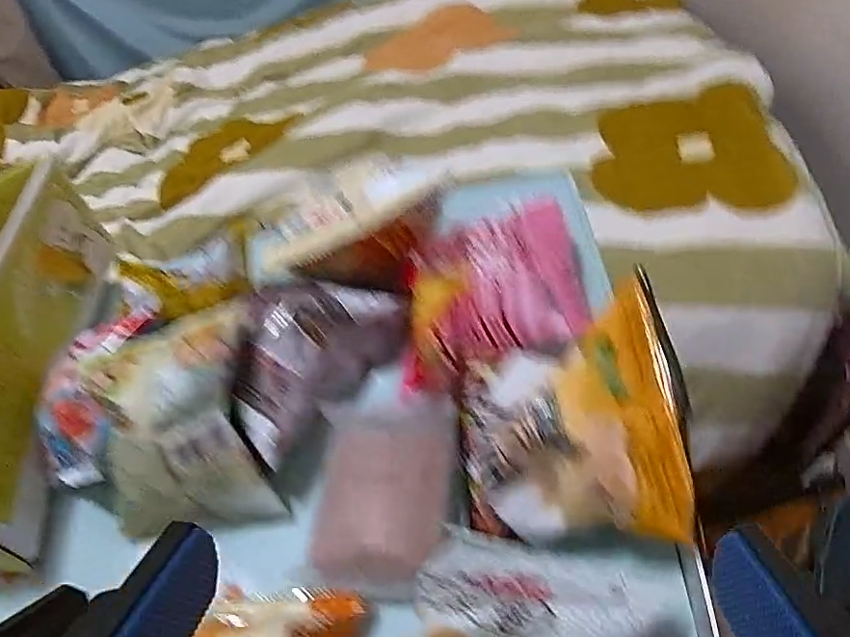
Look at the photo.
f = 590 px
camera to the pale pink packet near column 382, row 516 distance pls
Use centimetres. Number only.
26.2

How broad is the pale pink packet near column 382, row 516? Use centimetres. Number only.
6.1

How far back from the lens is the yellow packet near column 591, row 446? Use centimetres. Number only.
21.5

